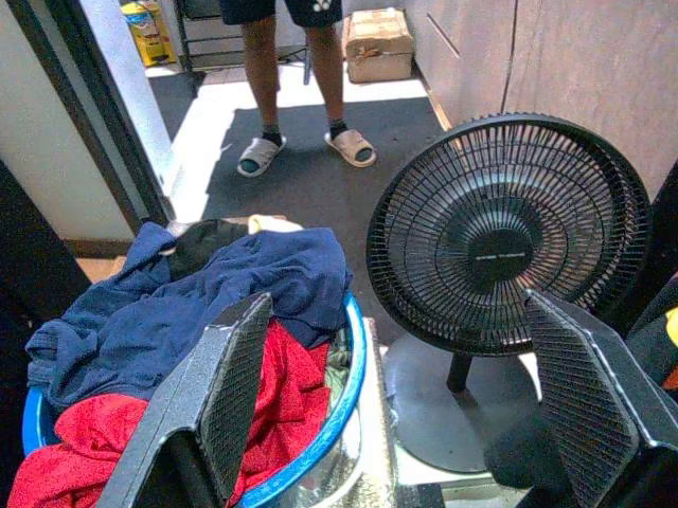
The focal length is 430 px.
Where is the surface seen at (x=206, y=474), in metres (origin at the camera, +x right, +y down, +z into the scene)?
(-0.024, 0.038, 0.075)

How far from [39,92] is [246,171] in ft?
2.063

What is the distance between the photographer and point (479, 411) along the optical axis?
2.735 ft

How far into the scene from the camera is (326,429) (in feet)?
1.128

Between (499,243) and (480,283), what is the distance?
2.26 inches

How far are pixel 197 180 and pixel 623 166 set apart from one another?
129.4 centimetres

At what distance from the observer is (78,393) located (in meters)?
0.347

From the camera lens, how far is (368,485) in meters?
0.553

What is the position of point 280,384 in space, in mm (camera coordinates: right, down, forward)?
(-55, 112, 374)

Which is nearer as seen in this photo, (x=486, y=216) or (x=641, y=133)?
(x=486, y=216)

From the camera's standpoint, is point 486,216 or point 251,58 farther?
point 251,58

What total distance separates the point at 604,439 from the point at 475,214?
1.421 feet

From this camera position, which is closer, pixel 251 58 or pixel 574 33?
pixel 574 33

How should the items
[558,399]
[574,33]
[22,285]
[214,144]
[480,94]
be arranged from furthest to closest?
[214,144]
[480,94]
[574,33]
[22,285]
[558,399]

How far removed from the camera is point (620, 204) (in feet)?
1.543

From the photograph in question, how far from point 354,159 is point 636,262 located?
3.499ft

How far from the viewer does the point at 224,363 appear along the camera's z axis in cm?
8.2

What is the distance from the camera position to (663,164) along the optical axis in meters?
0.590

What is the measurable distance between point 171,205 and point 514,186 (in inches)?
43.19

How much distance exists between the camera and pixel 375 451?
590mm

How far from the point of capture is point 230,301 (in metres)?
0.389

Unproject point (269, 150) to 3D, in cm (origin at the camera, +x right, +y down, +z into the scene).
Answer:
(-25.6, -36.1, 149.3)

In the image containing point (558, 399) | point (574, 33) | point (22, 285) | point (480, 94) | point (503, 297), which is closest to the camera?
point (558, 399)
